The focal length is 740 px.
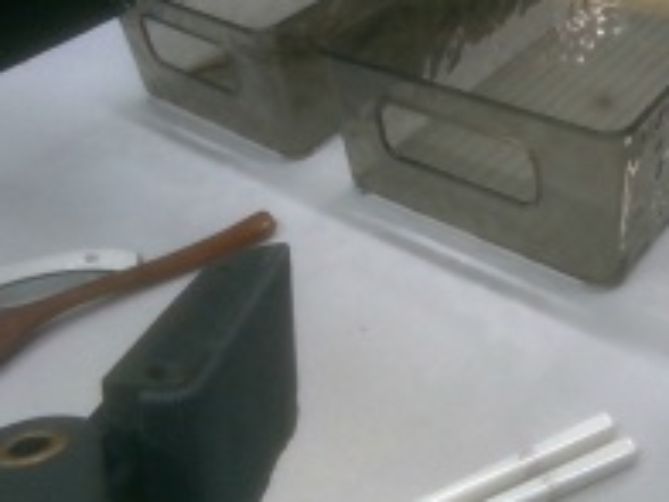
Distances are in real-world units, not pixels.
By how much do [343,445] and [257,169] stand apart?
0.190 metres

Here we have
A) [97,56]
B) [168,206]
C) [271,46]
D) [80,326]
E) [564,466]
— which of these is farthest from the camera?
[97,56]

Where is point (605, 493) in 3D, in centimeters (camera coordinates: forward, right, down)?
(22.9, 8.7, 7.8)

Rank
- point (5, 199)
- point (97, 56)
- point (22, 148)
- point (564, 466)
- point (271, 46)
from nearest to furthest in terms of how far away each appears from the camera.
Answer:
point (564, 466)
point (271, 46)
point (5, 199)
point (22, 148)
point (97, 56)

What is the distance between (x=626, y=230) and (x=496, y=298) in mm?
60

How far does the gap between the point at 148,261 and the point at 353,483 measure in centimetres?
15.4

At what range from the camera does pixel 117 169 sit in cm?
43.8

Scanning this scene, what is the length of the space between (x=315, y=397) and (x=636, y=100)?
0.242 m

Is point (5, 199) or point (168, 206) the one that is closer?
point (168, 206)

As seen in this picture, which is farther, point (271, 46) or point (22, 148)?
point (22, 148)

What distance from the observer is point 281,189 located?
0.392m

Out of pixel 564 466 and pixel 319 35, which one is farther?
pixel 319 35

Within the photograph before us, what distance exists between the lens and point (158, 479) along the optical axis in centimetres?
7.1

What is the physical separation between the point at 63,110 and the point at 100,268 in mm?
187

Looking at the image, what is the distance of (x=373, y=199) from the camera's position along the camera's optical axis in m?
0.370

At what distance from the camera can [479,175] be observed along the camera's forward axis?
0.361 meters

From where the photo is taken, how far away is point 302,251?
0.351 metres

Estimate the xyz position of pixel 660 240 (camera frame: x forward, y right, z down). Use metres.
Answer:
(0.306, 0.141, -0.004)

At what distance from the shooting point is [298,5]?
557mm

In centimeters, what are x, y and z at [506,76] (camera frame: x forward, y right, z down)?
(42.7, 10.2, -10.3)

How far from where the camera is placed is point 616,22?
458mm

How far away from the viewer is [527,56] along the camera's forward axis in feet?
1.446

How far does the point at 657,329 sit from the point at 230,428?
0.235 metres
